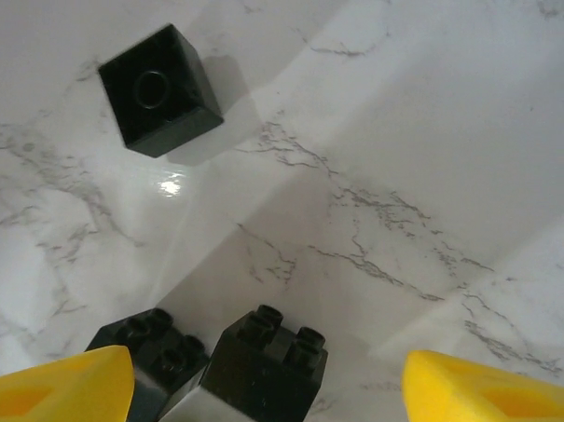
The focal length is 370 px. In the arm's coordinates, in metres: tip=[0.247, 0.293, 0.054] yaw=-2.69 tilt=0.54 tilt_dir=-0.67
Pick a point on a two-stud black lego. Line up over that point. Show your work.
Two-stud black lego: pixel (268, 377)
Where the gripper would land: (277, 356)
Gap right in the picture: about -0.002 m
Gap up in the picture: about -0.006 m
Picture right, in the arm's axes = (cos(yaw), sin(yaw)) = (cos(-2.69), sin(-2.69)) = (-0.900, -0.436)
Picture up, in the arm's axes = (-sin(yaw), cos(yaw)) = (0.436, -0.900)
Move = gap right * picture right + gap up * picture up = -0.002 * (-0.900, -0.436) + (-0.006) * (0.436, -0.900) = (-0.001, 0.006) m
New position = tip + move = (0.247, 0.293) + (-0.001, 0.006) = (0.246, 0.299) m
Length of the move = sqrt((-0.001)^2 + 0.006^2) = 0.006 m
Lined up before moving (within 0.02 m)? 0.006 < 0.02, so yes
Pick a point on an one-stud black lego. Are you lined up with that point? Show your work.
One-stud black lego: pixel (159, 88)
Where the gripper would land: (277, 356)
Gap right in the picture: about -0.041 m
Gap up in the picture: about 0.083 m
Picture right, in the arm's axes = (cos(yaw), sin(yaw)) = (cos(-2.69), sin(-2.69)) = (-0.900, -0.436)
Picture up, in the arm's axes = (-sin(yaw), cos(yaw)) = (0.436, -0.900)
Move = gap right * picture right + gap up * picture up = -0.041 * (-0.900, -0.436) + 0.083 * (0.436, -0.900) = (0.073, -0.057) m
New position = tip + move = (0.247, 0.293) + (0.073, -0.057) = (0.320, 0.236) m
Length of the move = sqrt(0.073^2 + (-0.057)^2) = 0.093 m
Lined up (within 0.02 m)? 0.093 >= 0.02, so no
